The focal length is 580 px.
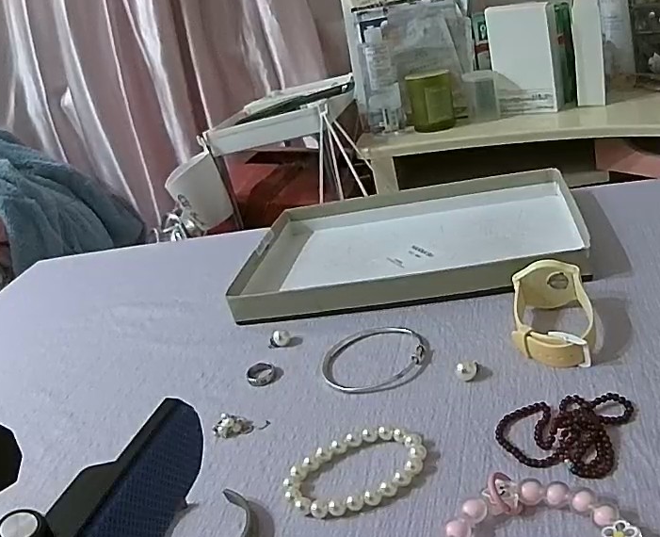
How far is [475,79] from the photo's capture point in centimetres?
91.7

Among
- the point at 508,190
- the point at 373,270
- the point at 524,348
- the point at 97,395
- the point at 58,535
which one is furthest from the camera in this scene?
the point at 508,190

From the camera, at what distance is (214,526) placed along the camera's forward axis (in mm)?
294

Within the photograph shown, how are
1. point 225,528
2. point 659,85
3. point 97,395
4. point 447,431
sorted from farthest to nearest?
point 659,85, point 97,395, point 447,431, point 225,528

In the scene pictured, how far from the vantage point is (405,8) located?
3.167 ft

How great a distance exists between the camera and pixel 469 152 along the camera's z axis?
96.9 centimetres

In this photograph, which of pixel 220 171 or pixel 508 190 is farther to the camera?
pixel 220 171

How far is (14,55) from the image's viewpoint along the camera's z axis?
137.4 centimetres

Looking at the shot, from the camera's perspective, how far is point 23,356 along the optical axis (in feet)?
1.78

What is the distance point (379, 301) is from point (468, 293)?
68 millimetres

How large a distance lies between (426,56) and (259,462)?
783 mm

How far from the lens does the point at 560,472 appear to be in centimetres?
26.1

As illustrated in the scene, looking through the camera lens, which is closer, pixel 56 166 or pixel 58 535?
pixel 58 535

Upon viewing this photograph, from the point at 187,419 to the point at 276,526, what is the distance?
204 mm

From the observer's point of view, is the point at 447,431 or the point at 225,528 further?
the point at 447,431

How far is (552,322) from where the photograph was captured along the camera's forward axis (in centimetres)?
37.4

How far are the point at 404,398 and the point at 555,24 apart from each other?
76.9cm

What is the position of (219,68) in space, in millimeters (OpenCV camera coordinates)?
(-265, -450, 1267)

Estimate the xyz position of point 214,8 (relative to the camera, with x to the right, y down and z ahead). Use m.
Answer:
(-0.284, -0.578, 1.218)

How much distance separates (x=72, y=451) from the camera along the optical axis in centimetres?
38.4

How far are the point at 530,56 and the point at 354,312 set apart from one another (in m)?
0.64

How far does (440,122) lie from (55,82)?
3.476ft

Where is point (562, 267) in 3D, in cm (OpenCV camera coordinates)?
(15.4, 0.0, 36.5)
